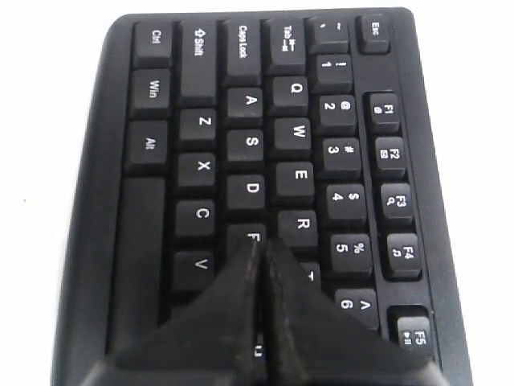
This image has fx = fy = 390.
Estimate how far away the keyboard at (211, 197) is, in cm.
15.2
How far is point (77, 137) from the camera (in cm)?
17.8
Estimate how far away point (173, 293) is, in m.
0.142
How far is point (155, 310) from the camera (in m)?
0.139
